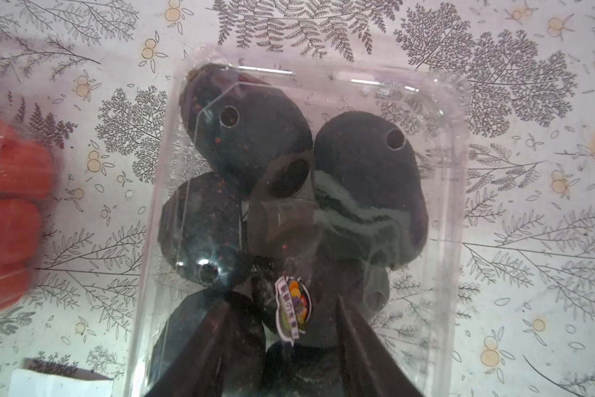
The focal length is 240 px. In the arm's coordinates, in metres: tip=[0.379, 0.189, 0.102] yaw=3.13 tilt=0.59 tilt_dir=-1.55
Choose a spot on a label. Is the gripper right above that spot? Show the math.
Label: pixel (292, 312)
Going straight down, the gripper lands at: (282, 312)
Offset right in the picture ≈ 0.004 m
Offset up in the picture ≈ 0.000 m
Picture right, in the arm's axes = (cos(yaw), sin(yaw)) = (cos(3.13), sin(3.13)) = (-1.000, 0.012)
Picture up, in the arm's axes = (-sin(yaw), cos(yaw)) = (-0.012, -1.000)
Move = offset right × picture right + offset up × picture up = 0.004 × (-1.000, 0.012) + 0.000 × (-0.012, -1.000) = (-0.004, 0.000) m
Target = tip + move = (0.379, 0.189) + (-0.004, 0.000) = (0.375, 0.189) m
Length of the move = √((-0.004)² + 0.000²) = 0.004 m
Lined up (within 0.02 m)? 0.004 < 0.02, so yes
